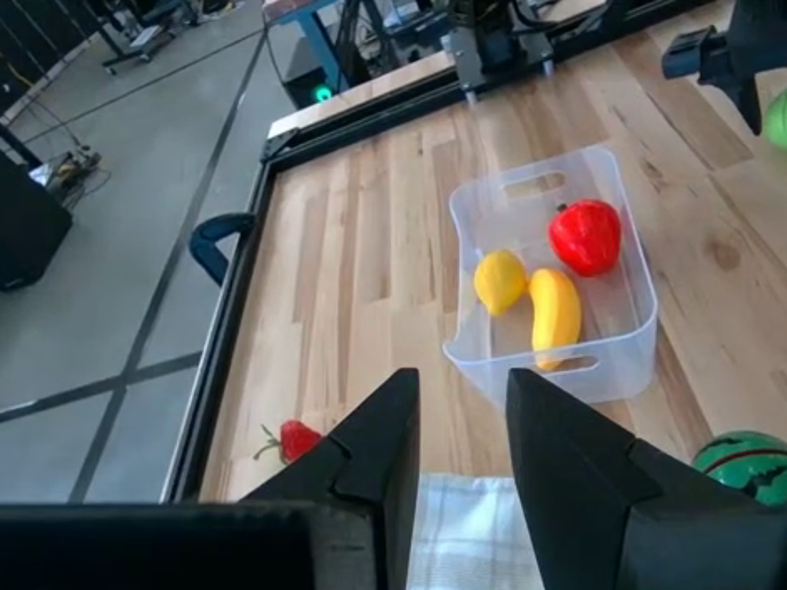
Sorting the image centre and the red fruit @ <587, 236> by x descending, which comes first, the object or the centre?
the object
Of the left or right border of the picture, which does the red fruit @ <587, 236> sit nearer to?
right
